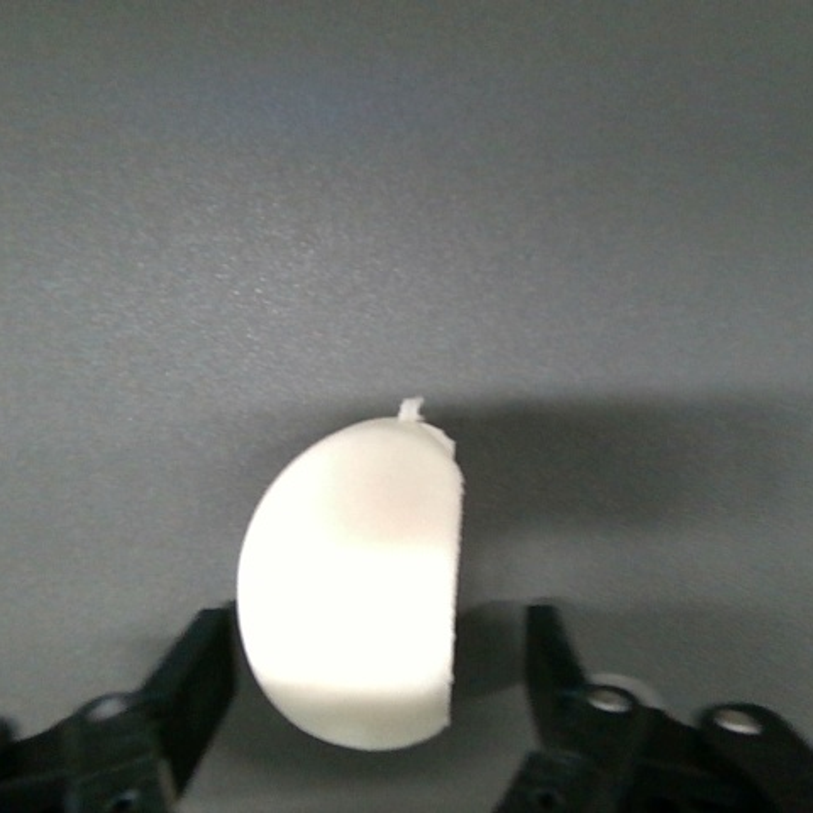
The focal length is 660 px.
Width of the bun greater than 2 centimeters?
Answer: Yes.
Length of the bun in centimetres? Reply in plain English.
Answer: My estimate is 5.8 centimeters.
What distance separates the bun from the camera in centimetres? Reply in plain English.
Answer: 10.7 centimeters.
